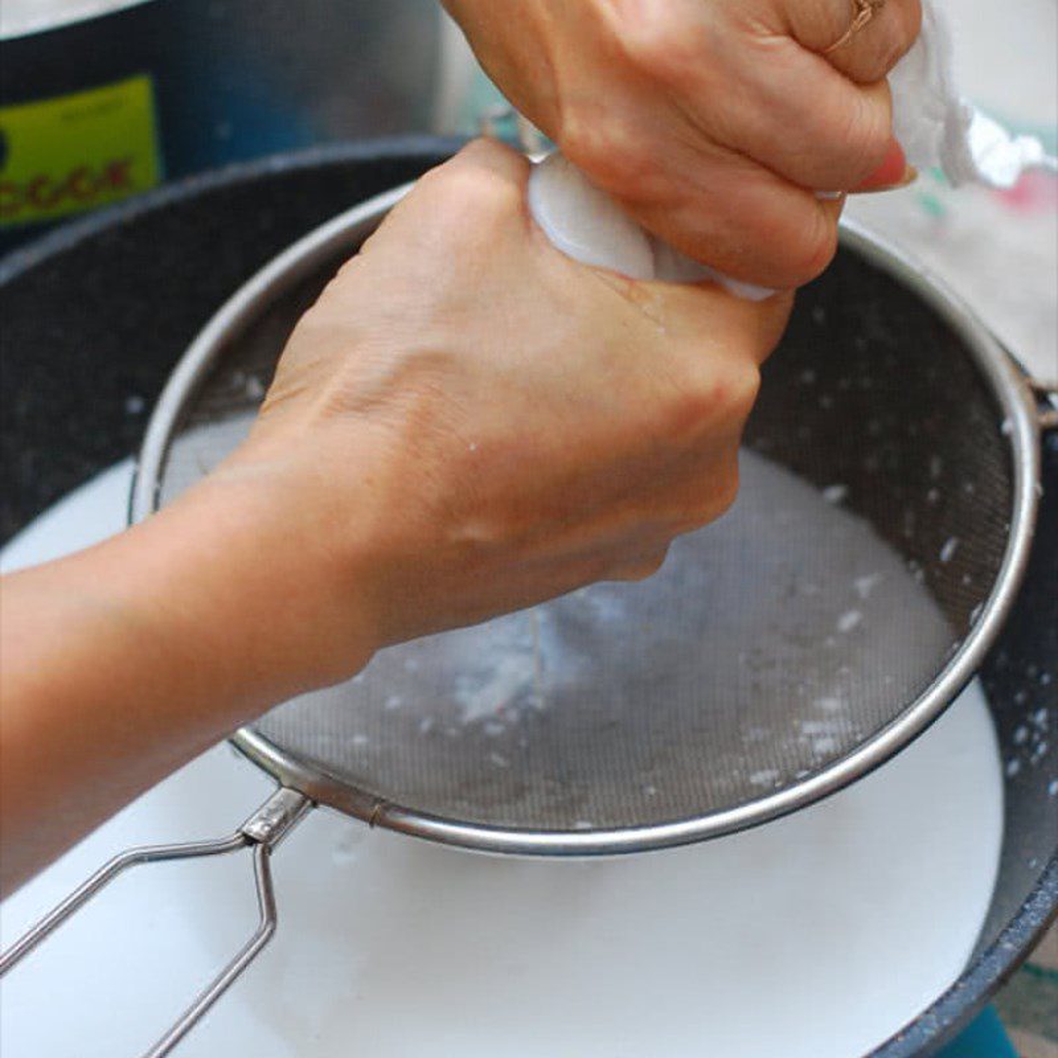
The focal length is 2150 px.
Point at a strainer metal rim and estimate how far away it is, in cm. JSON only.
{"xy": [652, 832], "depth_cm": 47.0}
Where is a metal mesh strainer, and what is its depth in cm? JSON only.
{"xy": [722, 615], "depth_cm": 57.2}
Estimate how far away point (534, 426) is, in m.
0.412
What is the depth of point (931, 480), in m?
0.572
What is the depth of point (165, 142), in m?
0.616
